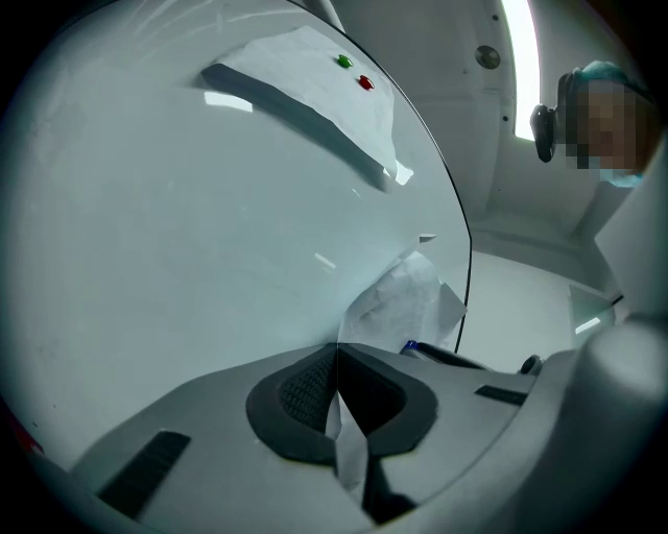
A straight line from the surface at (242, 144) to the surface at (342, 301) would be 12.6 cm long.
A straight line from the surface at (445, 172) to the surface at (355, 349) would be 50.7 cm long.
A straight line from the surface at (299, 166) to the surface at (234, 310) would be 9.9 cm long.
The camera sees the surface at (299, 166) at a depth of 9.7 cm.
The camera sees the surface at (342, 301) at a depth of 11.4 cm.
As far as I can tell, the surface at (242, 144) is 7.4 cm from the camera.
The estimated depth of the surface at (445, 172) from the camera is 35.3 cm.
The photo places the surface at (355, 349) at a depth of 9.5 cm.
